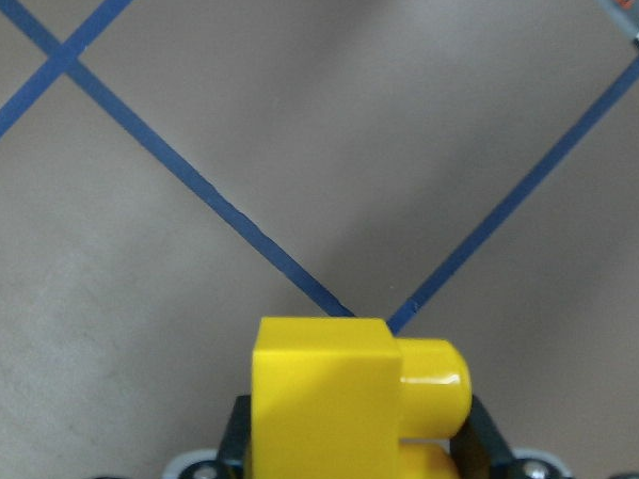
Work out how far the surface at (427,317) is from the surface at (515,312). (Unit: inches) Reply in plain English.
Answer:
About 2.2 inches, straight-line.
How much distance separates the camera from the surface at (515,312) in inches? Reply in plain English.
Answer:
Somewhere near 11.8 inches.
I need to know if the surface at (382,406) is closer than 3 inches to the camera. (Y/N)
Answer:
N
How much distance separates the camera from the surface at (36,377) in inches? Reply in plain English.
Answer:
Roughly 10.7 inches from the viewpoint.
Please report the distance between the lens and the surface at (320,274). (Unit: inches) Reply in plain English.
Answer:
The depth is 11.2 inches.
Say the depth of the surface at (366,78). (Unit: inches) Reply in plain English.
Answer:
Maybe 11.0 inches.
What is the distance between the camera and the surface at (427,317) in inches? Reply in plain English.
Answer:
Roughly 11.6 inches from the viewpoint.
Estimate the distance from the camera to the surface at (532,415). (Unit: inches) Reply in plain English.
Answer:
The camera is 12.0 inches from the surface at (532,415).
